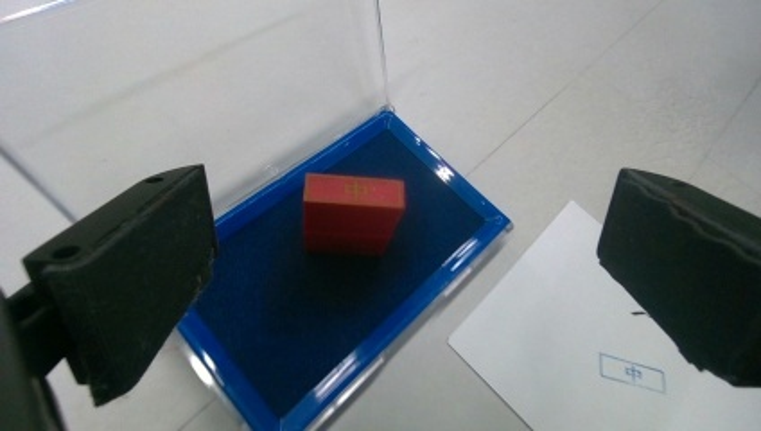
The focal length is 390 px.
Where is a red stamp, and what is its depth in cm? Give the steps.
Location: (352, 214)
Edge pixels: (304, 212), (401, 218)
Size in pixels = sqrt((401 - 304)^2 + (218 - 212)^2) = 97 px
True size: about 3.3 cm
Distance from the camera = focal length * true size / size in pixels = 390 * 3.3 / 97 = 13.3 cm
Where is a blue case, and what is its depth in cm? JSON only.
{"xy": [467, 255], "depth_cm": 16.8}
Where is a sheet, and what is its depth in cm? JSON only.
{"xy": [575, 360], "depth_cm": 16.9}
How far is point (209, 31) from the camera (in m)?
0.203
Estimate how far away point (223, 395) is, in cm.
13.1
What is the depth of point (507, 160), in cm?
21.5
